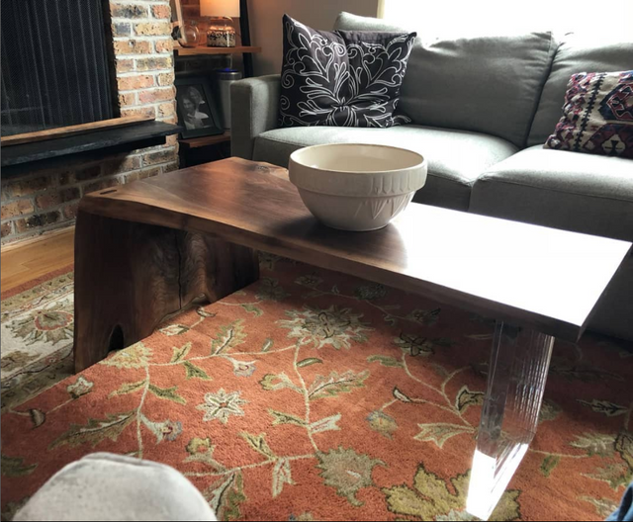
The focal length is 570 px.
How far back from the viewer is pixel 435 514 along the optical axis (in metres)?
1.02

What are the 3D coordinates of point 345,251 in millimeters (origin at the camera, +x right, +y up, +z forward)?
(55, 18, 1070)

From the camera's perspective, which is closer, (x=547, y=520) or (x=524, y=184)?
(x=547, y=520)

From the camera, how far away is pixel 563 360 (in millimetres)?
1520

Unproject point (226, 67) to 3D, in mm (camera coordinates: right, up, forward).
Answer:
(-532, 1149, 3375)

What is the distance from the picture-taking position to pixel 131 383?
4.51ft

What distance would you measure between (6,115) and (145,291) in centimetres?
110

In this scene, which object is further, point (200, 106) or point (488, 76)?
point (200, 106)

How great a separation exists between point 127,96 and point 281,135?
2.71ft

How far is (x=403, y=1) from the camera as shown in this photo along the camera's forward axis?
9.46ft

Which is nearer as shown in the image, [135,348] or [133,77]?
[135,348]

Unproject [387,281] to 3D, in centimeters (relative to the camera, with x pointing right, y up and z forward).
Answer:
(12, -4, 100)

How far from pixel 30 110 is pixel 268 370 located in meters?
1.52

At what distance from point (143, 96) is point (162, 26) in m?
0.34

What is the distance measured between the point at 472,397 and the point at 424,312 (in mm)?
444

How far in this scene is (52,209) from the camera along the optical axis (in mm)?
2336

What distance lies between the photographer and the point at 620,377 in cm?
145

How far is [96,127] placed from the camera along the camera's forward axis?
2.34 metres

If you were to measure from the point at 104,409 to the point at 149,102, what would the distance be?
69.2 inches

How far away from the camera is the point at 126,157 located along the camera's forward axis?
102 inches

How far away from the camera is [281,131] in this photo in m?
2.22

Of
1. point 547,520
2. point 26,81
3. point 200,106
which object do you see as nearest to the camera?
point 547,520

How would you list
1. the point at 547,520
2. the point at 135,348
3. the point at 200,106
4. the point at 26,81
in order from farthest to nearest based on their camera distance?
the point at 200,106
the point at 26,81
the point at 135,348
the point at 547,520
